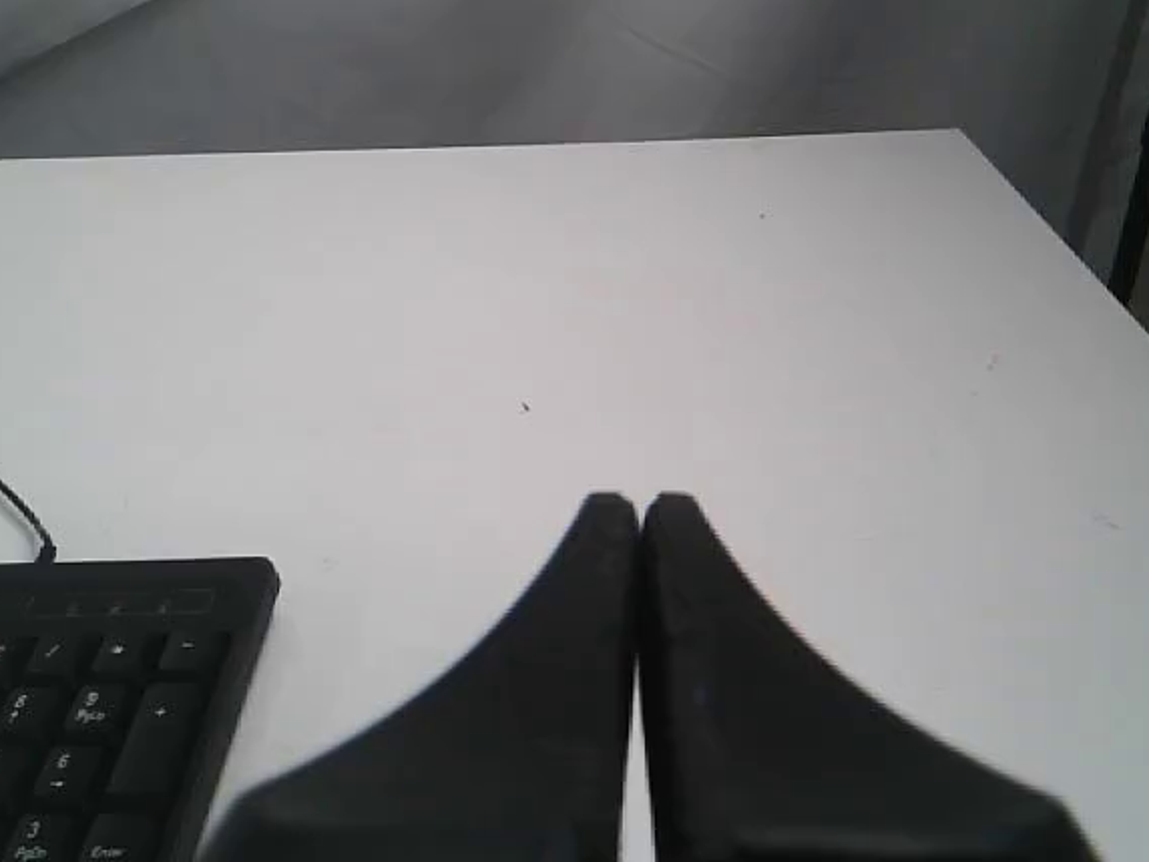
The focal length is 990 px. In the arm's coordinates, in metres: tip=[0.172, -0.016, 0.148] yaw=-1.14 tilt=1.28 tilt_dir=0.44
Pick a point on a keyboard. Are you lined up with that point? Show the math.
Keyboard: at (107, 704)
Spot straight below the gripper: below the image
Gap right in the image ~ -0.140 m
Gap up in the image ~ 0.080 m
Image right, in the arm's axes = (cos(yaw), sin(yaw)) = (cos(-1.14), sin(-1.14)) = (0.418, -0.909)
Image up, in the arm's axes = (-sin(yaw), cos(yaw)) = (0.909, 0.418)
Move = gap right * image right + gap up * image up = -0.140 * (0.418, -0.909) + 0.080 * (0.909, 0.418) = (0.014, 0.161) m
Goal = tip + move = (0.172, -0.016) + (0.014, 0.161) = (0.186, 0.145) m
Length of the move = sqrt(0.014**2 + 0.161**2) = 0.162 m
Lined up (within 0.02 m)? 0.162 >= 0.02, so no
